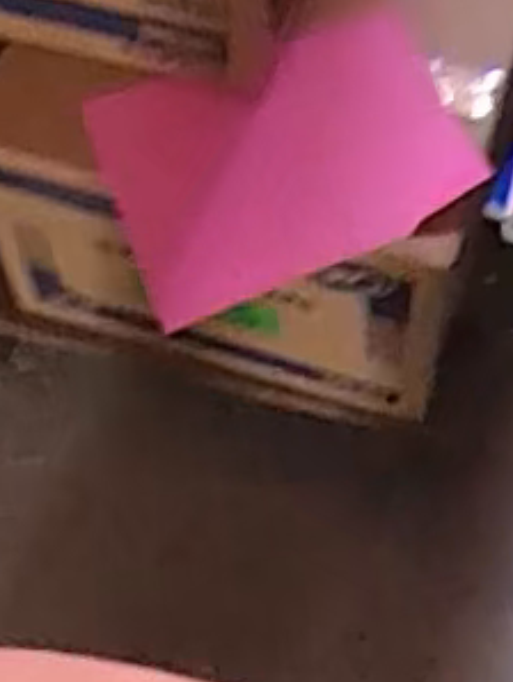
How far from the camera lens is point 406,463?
1.33 meters

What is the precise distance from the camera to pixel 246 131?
1.05 metres

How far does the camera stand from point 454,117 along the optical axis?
1.00 meters

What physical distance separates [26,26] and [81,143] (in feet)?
0.35

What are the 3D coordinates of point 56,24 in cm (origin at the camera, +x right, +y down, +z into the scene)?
(-15.8, -24.9, 100.9)

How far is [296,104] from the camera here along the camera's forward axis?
1.02m

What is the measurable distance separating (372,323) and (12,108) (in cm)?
33.0

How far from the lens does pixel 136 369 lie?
1.35m

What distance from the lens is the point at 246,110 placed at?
1.04m

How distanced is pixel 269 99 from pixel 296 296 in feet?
0.52

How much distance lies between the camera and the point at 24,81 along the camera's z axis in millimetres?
1049

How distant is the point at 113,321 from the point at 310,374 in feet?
0.64

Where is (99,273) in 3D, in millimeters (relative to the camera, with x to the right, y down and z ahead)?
(-137, -60, 1152)

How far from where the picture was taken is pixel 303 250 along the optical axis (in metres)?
1.12

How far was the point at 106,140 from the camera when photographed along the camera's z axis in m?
1.09

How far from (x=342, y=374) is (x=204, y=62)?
29.7cm

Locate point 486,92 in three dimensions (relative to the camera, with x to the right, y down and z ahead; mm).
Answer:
(186, -201, 1030)

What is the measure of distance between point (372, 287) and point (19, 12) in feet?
1.15
